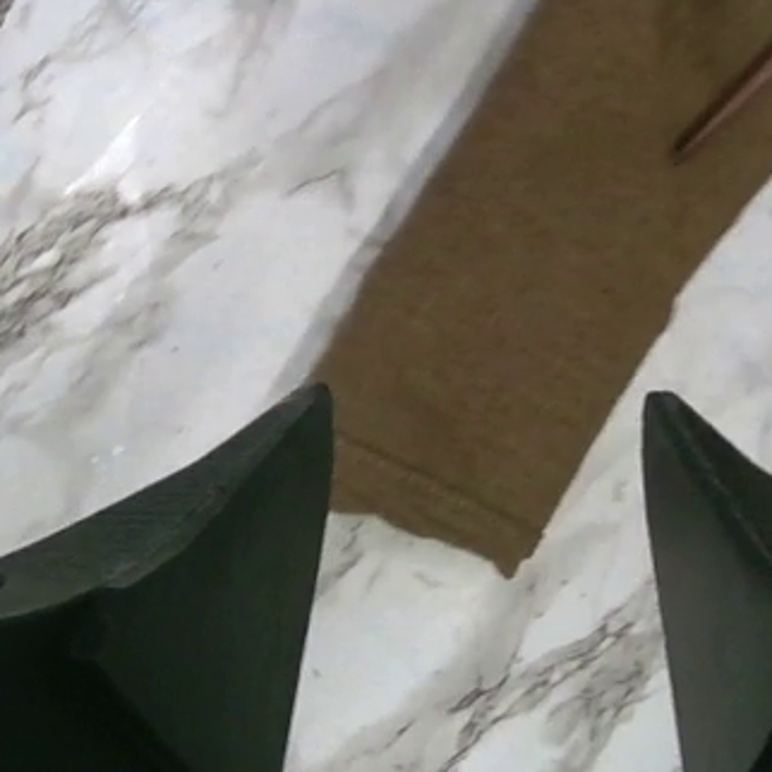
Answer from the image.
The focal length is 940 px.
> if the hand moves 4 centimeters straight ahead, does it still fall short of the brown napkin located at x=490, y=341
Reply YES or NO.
YES
